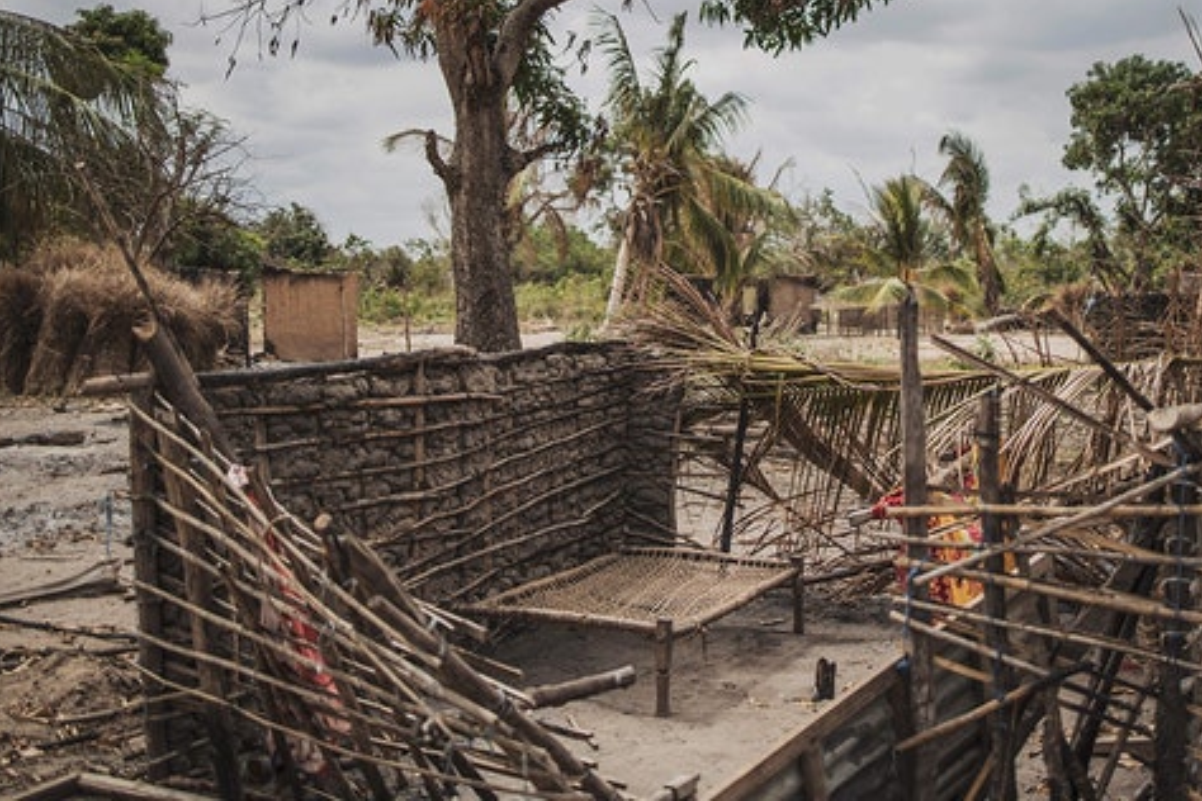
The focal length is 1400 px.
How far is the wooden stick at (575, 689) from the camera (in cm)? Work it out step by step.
Edges: (527, 701), (638, 675)
Real size ≈ 31.8 cm
Size in the image = √((638 − 527)² + (701 − 675)²) = 114 px
Depth = focal length × real size / size in the image = 1400 × 31.8 / 114 = 390.5 cm
